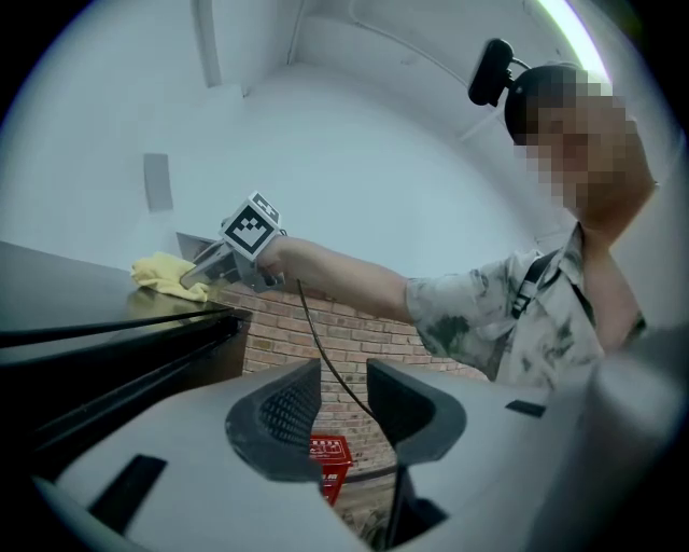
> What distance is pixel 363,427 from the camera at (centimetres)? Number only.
76.6
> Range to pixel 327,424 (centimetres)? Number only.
71.1
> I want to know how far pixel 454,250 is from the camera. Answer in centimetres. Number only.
91.0
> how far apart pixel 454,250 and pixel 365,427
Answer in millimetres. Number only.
1227
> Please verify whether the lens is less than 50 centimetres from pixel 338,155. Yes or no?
No
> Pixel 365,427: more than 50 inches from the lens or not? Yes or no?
No
